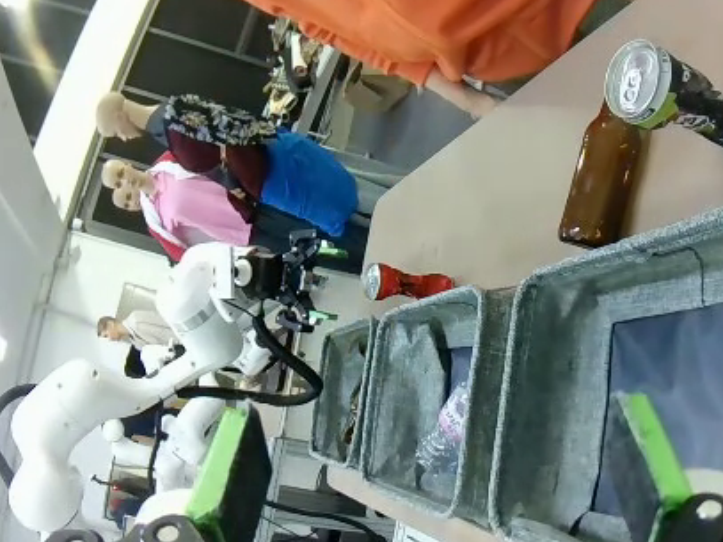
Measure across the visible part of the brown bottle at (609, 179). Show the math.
Physical size ≈ 5.4 cm
Endpoints: (575, 170), (632, 186)
Size in the image = sqrt((632 - 575)^2 + (186 - 170)^2) = 59 px
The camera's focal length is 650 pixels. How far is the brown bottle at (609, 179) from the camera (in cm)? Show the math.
Distance = focal length * physical size / size in the image = 650 * 5.4 / 59 = 59.5 cm
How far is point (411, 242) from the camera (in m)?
1.104
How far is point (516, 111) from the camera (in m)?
0.849
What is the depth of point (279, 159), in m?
2.365
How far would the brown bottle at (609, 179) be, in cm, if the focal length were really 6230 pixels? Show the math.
Distance = focal length * physical size / size in the image = 6230 * 5.4 / 59 = 570.2 cm
